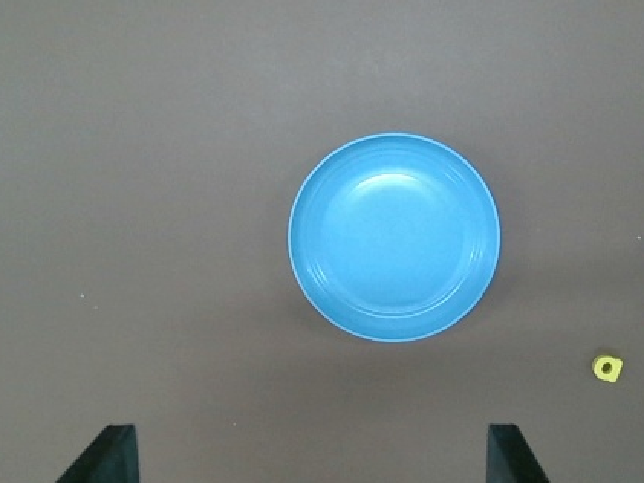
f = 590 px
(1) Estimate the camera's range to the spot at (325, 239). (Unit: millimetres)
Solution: 573 millimetres
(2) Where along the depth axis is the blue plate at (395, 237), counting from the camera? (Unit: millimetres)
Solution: 569 millimetres
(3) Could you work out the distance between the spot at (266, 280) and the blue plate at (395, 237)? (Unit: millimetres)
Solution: 135 millimetres
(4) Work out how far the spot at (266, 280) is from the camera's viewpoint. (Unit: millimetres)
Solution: 595 millimetres
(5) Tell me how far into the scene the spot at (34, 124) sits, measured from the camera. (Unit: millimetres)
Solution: 596 millimetres
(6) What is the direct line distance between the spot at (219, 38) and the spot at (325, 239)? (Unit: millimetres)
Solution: 218 millimetres
